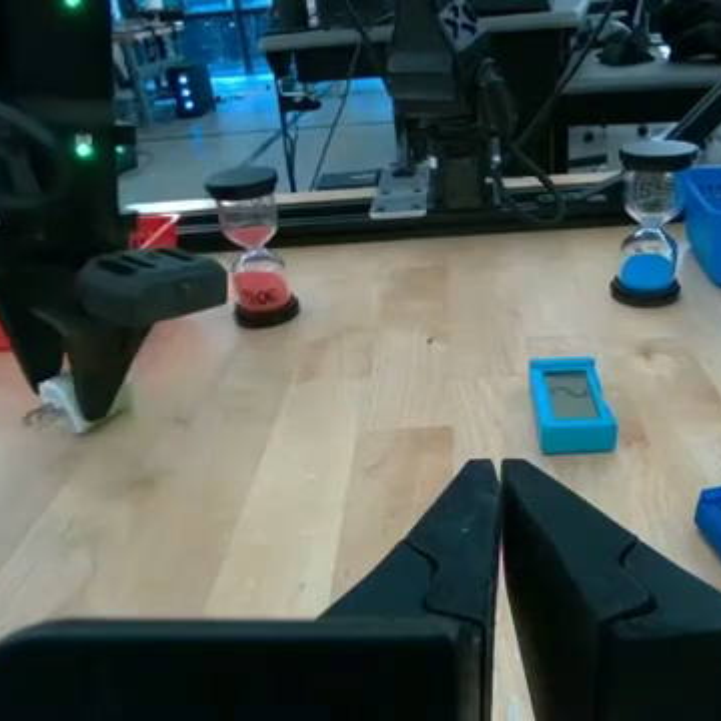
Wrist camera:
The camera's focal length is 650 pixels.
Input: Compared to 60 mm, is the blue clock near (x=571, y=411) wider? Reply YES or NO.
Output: NO
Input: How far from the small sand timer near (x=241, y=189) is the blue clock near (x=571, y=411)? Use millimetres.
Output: 247 mm
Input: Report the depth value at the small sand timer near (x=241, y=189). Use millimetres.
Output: 407 mm
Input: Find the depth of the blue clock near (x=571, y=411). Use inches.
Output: 12.4 in
